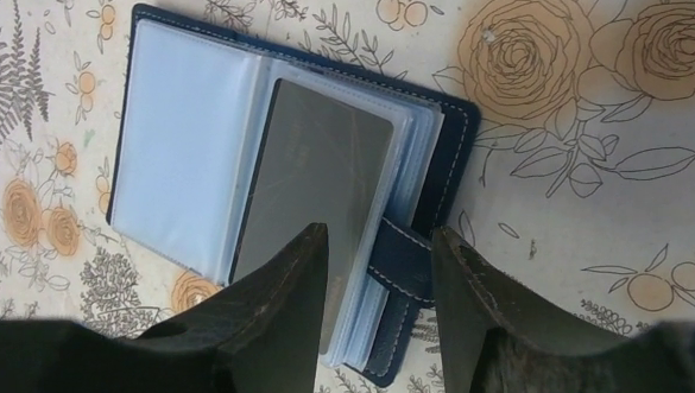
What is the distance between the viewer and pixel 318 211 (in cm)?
17.8

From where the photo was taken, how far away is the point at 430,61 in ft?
0.54

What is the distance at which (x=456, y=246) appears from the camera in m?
0.12

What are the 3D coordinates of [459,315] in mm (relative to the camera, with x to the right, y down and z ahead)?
(21, 22, 95)

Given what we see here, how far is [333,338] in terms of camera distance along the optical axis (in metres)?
0.18

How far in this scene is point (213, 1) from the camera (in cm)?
21.2

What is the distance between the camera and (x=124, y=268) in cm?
26.3

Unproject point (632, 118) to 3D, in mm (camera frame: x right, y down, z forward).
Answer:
(79, -22, 137)

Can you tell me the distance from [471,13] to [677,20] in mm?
58

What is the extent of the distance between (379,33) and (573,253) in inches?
3.76

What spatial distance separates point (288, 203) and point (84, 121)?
14.3 centimetres

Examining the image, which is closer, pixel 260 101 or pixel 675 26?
pixel 675 26

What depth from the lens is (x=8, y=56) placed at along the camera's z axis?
11.63 inches

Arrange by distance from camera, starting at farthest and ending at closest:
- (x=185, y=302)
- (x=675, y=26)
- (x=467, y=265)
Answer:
(x=185, y=302)
(x=675, y=26)
(x=467, y=265)

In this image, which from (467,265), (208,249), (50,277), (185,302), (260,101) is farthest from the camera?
(50,277)

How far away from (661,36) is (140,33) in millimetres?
186

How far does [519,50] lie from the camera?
150 mm

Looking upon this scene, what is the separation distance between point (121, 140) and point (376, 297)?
13.6cm

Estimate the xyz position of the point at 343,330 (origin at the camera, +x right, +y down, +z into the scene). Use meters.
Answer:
(-0.001, 0.045, 0.176)

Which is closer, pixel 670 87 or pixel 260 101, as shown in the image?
pixel 670 87

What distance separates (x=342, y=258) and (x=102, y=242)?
156 millimetres

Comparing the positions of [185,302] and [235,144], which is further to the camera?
[185,302]

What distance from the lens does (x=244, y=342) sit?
6.9 cm
